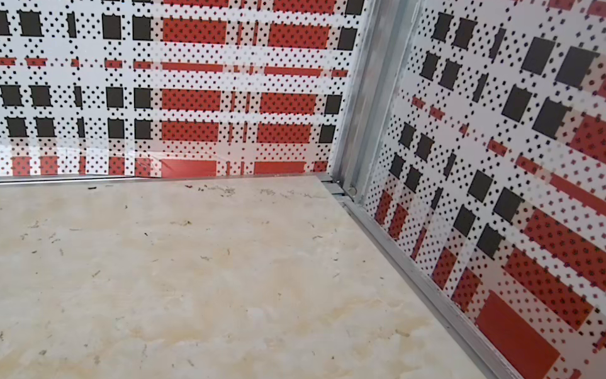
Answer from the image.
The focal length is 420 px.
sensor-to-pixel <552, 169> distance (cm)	38
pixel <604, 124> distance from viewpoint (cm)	35
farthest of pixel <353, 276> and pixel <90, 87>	pixel <90, 87>
